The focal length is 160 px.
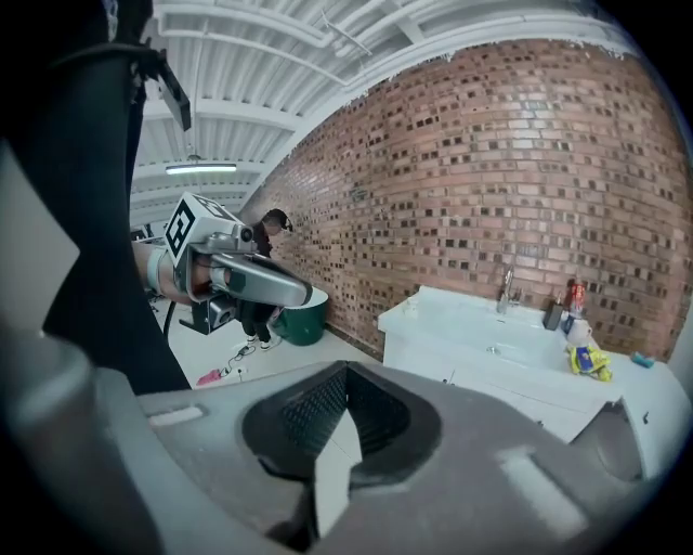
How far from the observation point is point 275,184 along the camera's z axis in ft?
8.119

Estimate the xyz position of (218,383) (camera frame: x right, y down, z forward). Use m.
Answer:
(-1.185, 0.974, 1.119)

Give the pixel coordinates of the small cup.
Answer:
(579, 328)

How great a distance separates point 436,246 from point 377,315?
30.10 inches

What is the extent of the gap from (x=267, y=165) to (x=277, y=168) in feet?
2.013

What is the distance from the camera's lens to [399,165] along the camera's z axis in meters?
0.973

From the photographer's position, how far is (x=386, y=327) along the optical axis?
73.9cm

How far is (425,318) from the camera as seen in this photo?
2.469 feet

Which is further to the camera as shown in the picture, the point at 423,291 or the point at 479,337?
the point at 423,291

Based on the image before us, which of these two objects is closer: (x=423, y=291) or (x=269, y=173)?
(x=423, y=291)

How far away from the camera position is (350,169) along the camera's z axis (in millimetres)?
1286

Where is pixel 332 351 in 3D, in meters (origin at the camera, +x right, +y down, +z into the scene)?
(-0.150, 0.787, 1.639)

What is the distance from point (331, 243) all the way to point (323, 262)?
0.280 metres

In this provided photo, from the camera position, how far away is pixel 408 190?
0.972m

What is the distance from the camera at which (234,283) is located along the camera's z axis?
0.144 meters

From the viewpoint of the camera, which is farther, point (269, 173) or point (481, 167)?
point (269, 173)

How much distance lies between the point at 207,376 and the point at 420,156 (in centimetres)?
254.1

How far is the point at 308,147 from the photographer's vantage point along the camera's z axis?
5.407 feet
